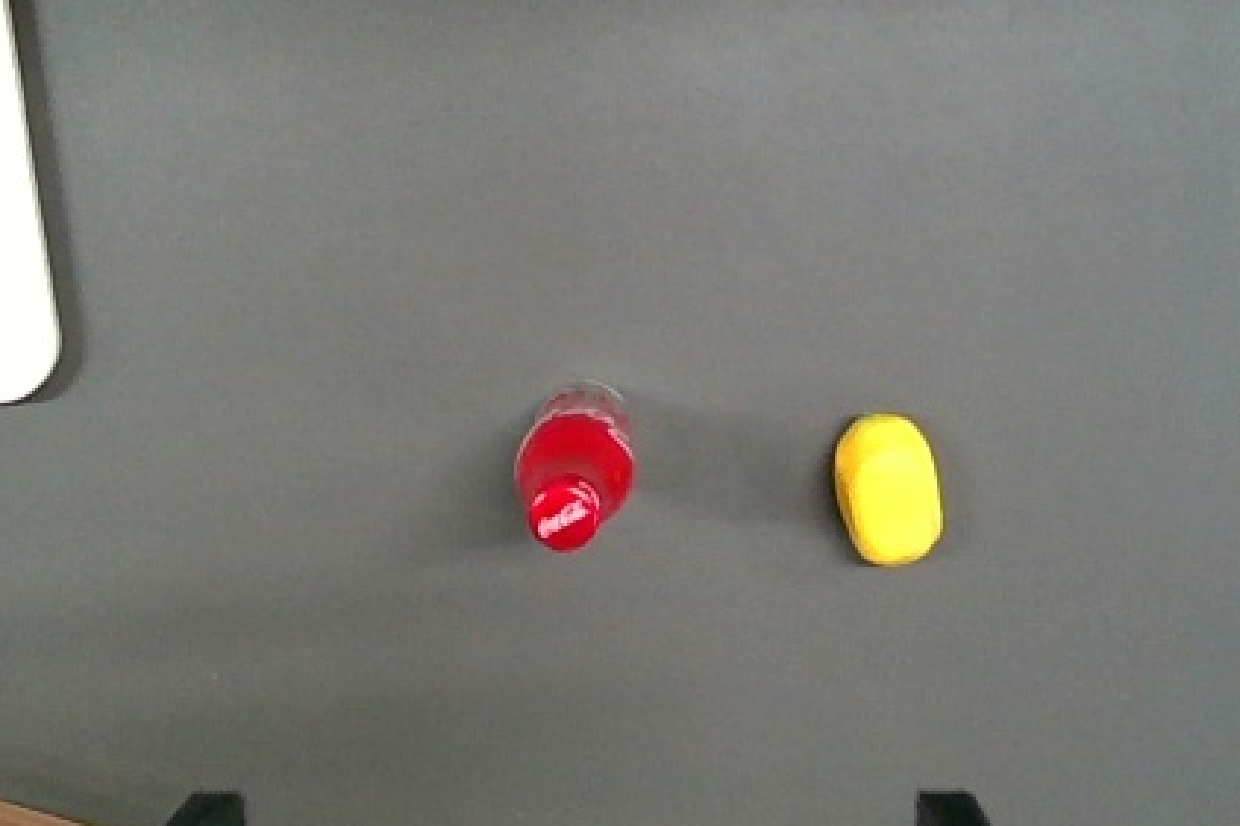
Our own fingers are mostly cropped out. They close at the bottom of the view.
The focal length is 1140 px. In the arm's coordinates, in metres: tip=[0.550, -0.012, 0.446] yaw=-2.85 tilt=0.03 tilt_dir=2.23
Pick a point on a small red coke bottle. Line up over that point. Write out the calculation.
Small red coke bottle: pixel (577, 451)
Spot straight below the gripper: (615, 390)
Offset right in the picture ≈ -0.014 m
Offset up in the picture ≈ -0.008 m
Picture right, in the arm's axes = (cos(yaw), sin(yaw)) = (cos(-2.85), sin(-2.85)) = (-0.958, -0.287)
Picture up, in the arm's axes = (-sin(yaw), cos(yaw)) = (0.287, -0.958)
Move = offset right × picture right + offset up × picture up = -0.014 × (-0.958, -0.287) + (-0.008) × (0.287, -0.958) = (0.011, 0.012) m
Goal = tip + move = (0.550, -0.012) + (0.011, 0.012) = (0.561, 0.000) m
Distance to move = √(0.011² + 0.012²) = 0.016 m
Already lined up (within 0.02 m)? 0.016 < 0.02, so yes
